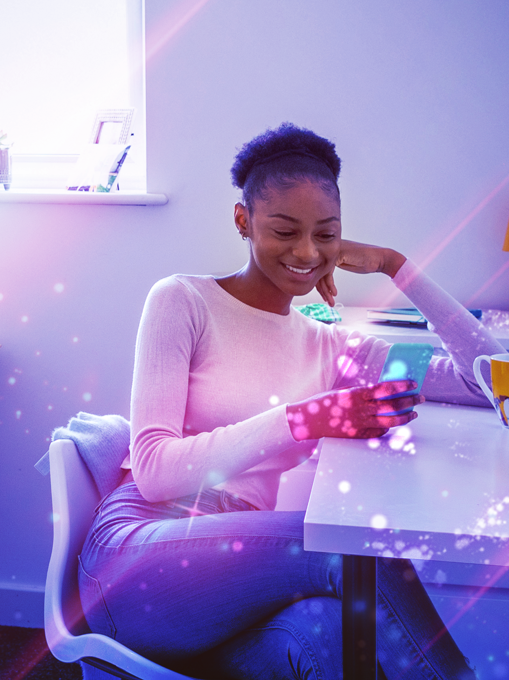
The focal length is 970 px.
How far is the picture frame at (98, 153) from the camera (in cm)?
265.4
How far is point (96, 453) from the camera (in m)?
1.574
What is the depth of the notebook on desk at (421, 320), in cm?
225.8
